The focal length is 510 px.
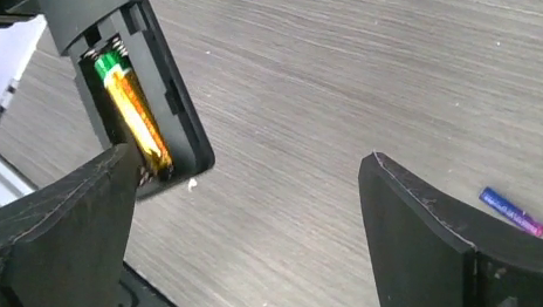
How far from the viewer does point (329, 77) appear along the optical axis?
42.6 centimetres

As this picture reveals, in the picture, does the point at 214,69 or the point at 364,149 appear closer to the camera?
the point at 364,149

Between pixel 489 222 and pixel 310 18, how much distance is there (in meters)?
0.375

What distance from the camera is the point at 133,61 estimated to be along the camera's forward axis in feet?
0.495

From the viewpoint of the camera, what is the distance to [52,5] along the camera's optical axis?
0.160 metres

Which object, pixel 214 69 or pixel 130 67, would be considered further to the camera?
pixel 214 69

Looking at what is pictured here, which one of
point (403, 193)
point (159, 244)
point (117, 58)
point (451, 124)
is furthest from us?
point (159, 244)

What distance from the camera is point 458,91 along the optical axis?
374mm

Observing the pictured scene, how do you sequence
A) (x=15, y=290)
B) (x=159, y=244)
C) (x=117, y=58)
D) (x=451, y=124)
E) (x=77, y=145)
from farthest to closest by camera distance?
(x=77, y=145)
(x=159, y=244)
(x=451, y=124)
(x=117, y=58)
(x=15, y=290)

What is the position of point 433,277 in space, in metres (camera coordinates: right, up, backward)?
(0.029, -0.022, -0.093)

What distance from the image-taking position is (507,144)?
1.155ft

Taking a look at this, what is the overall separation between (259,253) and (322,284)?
60 millimetres

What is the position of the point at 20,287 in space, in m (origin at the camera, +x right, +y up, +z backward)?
(-0.039, -0.021, -0.078)

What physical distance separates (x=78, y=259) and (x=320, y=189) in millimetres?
317

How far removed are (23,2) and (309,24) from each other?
0.953ft

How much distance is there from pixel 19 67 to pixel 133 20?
0.583 m

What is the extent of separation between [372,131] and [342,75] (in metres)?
0.056

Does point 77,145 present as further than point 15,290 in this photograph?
Yes

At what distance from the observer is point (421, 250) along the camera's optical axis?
98 mm

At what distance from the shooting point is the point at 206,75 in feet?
1.608

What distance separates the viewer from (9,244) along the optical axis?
0.078m

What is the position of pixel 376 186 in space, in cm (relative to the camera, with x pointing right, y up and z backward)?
(2.7, -0.8, -13.2)

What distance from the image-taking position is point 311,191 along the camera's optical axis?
0.414 meters
